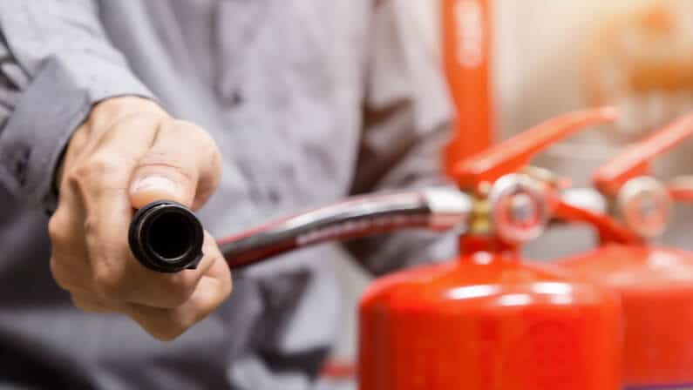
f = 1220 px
Query: Compute the norm of the vector from the black nozzle at pixel (166, 237) to the red fire extinguisher at pixel (451, 297). In mm, please.
Result: 207 millimetres
Query: Please compare the silver metal ring at pixel (518, 208) and the black nozzle at pixel (166, 237) and say which is nearer to the camera.
Result: The black nozzle
Query: Say how far the red handle lever at pixel (525, 147) is from the black rubber hose at pixel (336, 221). In mm, please.
Result: 135 millimetres
Query: What depth does the camera see the black rubber hose at pixel (336, 221) at in mm?
Result: 642 millimetres
